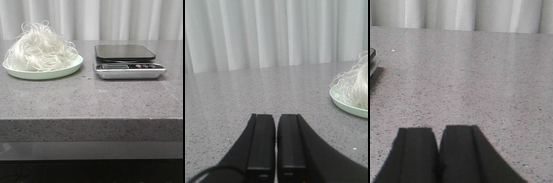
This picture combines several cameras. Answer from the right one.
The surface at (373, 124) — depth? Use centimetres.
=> 34.1 cm
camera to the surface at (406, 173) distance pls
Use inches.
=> 3.8 in
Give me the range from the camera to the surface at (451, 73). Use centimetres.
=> 50.5 cm
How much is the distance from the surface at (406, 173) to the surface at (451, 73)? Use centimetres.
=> 41.1 cm
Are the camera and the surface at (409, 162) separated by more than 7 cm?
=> Yes
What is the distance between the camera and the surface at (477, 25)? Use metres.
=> 0.797 m
